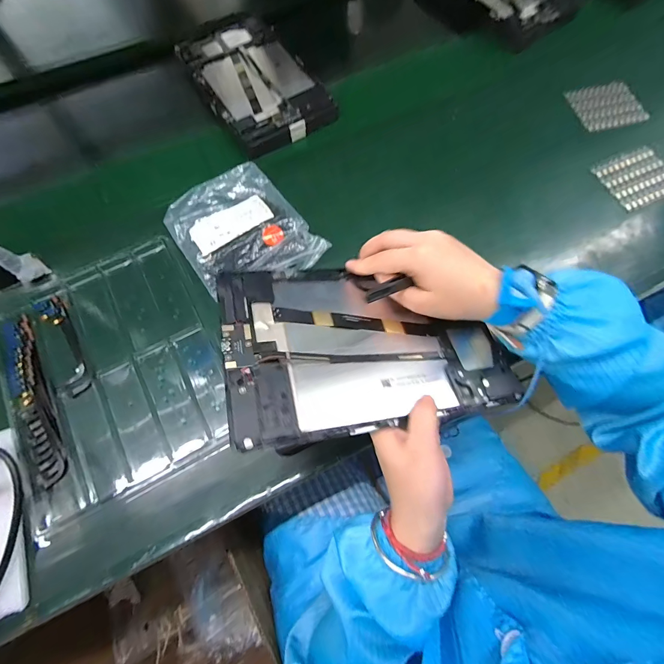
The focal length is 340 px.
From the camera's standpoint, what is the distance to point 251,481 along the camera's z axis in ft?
1.105

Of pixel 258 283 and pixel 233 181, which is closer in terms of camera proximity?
pixel 258 283

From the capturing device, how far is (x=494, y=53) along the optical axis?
53.0cm

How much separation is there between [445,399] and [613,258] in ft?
1.138

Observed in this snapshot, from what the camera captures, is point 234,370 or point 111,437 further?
point 111,437

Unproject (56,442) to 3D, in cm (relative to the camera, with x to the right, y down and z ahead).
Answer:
(-28.0, 11.2, 34.6)

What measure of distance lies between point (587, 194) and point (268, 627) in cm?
71.6

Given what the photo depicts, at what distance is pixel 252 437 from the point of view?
0.212 meters

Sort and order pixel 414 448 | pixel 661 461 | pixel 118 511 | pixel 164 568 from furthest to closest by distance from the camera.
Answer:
pixel 164 568 → pixel 118 511 → pixel 661 461 → pixel 414 448

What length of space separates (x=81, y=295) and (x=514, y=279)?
0.460 metres

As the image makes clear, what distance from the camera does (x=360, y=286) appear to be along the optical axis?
31.1cm

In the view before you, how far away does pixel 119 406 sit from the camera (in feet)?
1.179

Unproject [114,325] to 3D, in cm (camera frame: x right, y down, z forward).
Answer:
(-25.1, -0.8, 39.1)

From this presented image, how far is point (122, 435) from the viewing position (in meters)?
0.350

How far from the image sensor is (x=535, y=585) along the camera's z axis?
24.6cm

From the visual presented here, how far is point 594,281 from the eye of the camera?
0.928ft

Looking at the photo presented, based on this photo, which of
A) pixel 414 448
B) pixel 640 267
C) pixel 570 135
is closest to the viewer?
pixel 414 448

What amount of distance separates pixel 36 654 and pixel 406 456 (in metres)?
0.734

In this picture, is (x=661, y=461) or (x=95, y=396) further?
(x=95, y=396)

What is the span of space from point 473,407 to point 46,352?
44.7 centimetres

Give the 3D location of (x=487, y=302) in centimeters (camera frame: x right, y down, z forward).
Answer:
(12.3, -2.3, 27.0)

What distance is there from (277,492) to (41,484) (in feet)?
0.770

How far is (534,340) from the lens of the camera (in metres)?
0.279
